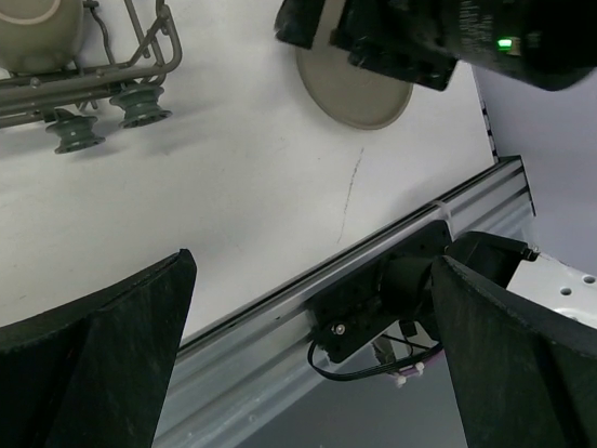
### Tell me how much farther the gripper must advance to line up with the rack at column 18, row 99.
It's 8.4cm.

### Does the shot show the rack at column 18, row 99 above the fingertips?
Yes.

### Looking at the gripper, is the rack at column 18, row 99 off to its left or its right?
Hmm, left.

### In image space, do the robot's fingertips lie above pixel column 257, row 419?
Yes.

